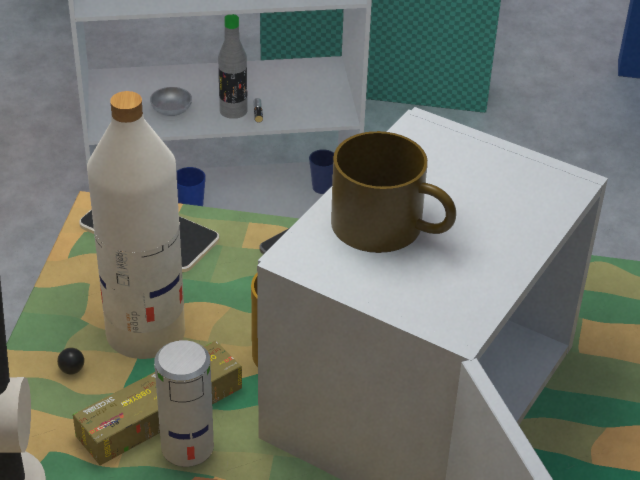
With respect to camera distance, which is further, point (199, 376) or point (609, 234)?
point (609, 234)

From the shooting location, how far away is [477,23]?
10.663 ft

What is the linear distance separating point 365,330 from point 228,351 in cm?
31.5

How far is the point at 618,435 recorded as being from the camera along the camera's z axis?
1.38m

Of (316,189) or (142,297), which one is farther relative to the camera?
(316,189)

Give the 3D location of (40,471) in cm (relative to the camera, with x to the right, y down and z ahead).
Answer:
(-26.9, 22.3, 128.6)

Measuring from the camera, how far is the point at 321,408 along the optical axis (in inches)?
50.50

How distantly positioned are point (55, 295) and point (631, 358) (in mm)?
650

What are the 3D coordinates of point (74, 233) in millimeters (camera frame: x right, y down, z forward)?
(-295, -8, 1603)

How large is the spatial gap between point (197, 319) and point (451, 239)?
37.2 centimetres

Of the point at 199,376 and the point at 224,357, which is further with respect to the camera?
the point at 224,357

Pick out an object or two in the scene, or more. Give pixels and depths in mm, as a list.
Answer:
- bottle (136, 233): 1332 mm
- box (139, 409): 1348 mm

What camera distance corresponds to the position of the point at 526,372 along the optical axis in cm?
143.0

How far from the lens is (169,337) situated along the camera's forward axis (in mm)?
1445

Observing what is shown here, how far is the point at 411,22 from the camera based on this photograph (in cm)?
327.8

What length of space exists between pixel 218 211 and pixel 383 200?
48.6cm

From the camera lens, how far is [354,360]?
3.984ft

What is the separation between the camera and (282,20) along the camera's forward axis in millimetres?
3335
